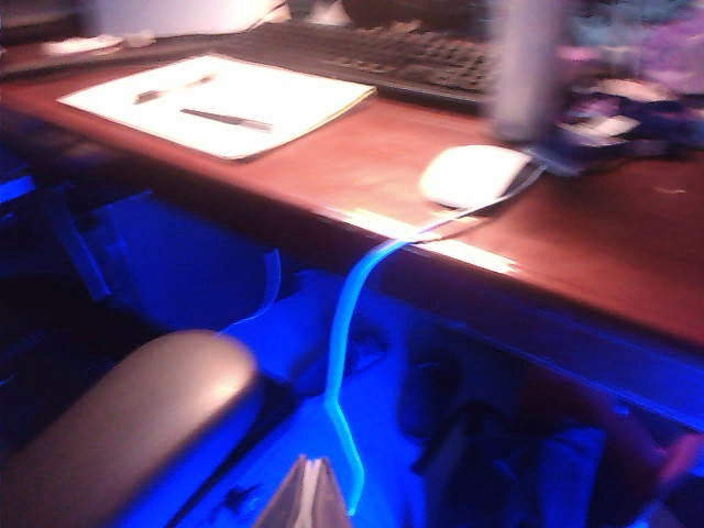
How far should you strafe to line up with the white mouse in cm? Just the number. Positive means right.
9.8
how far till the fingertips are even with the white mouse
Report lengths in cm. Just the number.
35.2
